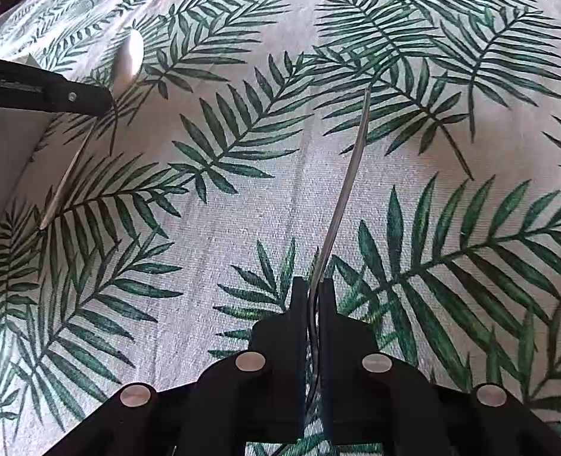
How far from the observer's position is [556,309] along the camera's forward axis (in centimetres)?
11.1

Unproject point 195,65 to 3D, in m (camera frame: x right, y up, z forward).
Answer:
(-0.062, 0.112, 0.235)

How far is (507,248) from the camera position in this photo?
5.08 inches

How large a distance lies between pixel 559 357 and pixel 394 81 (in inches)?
6.28

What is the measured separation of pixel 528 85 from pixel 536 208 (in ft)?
0.266

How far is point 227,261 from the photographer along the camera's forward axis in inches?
6.29

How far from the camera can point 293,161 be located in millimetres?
175

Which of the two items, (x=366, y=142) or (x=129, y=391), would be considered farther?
(x=366, y=142)

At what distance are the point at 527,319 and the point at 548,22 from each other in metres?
0.215

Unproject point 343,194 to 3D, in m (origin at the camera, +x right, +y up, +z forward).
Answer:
(0.027, 0.014, 0.156)

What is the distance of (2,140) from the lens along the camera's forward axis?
21.6 centimetres

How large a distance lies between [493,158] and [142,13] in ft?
1.135

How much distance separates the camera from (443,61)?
0.597ft

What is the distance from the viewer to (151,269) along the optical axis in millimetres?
168

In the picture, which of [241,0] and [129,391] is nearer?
[129,391]

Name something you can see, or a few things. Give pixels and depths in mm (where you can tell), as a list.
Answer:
- metal fork (344, 185): 157 mm
- palm-leaf cloth (433, 95): 172 mm
- spoon (130, 62)

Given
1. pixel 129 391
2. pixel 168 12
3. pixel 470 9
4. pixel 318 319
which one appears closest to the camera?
pixel 129 391

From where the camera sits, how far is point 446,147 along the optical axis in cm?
15.7
